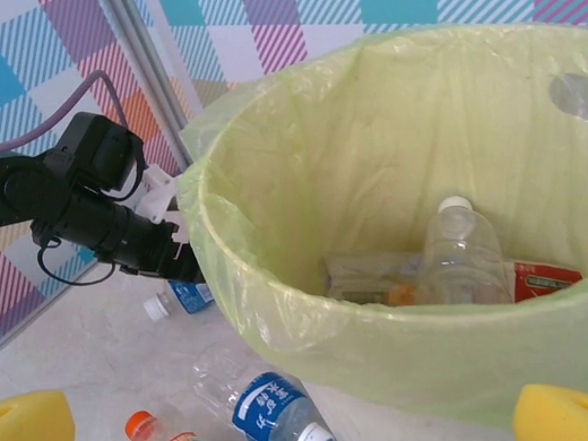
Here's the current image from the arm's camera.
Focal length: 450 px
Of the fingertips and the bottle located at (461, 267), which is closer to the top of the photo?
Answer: the bottle located at (461, 267)
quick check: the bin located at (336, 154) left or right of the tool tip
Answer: right
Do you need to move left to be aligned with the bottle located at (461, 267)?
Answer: no
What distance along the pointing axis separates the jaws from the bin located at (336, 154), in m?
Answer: 0.303 m
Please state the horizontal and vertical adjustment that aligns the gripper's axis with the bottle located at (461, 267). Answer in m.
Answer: right by 0.135 m and down by 0.096 m
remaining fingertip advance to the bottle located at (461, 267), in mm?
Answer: 233 mm
